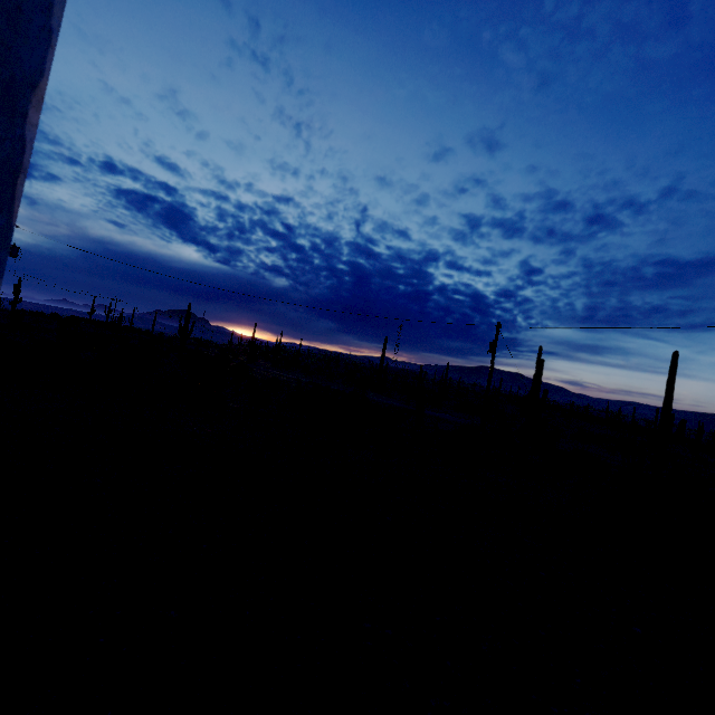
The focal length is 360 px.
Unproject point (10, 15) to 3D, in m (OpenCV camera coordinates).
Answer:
(-0.50, -0.50, 0.52)

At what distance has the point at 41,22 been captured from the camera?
57cm

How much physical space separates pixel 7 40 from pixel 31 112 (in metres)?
0.09

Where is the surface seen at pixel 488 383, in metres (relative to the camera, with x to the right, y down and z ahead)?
(8.61, 1.72, 23.45)

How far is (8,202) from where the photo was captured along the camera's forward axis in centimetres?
57

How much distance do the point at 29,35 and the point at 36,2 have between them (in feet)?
0.17

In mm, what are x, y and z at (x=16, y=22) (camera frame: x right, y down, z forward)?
(-504, -494, 528)

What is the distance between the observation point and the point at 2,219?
1.86 ft

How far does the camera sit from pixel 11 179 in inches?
22.5

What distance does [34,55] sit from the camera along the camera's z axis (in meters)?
0.57

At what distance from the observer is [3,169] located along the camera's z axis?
0.55 m

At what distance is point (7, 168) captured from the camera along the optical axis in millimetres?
559

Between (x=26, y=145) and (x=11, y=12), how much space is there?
172 millimetres

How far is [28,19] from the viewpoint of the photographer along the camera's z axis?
0.55 m

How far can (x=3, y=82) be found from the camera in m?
0.53
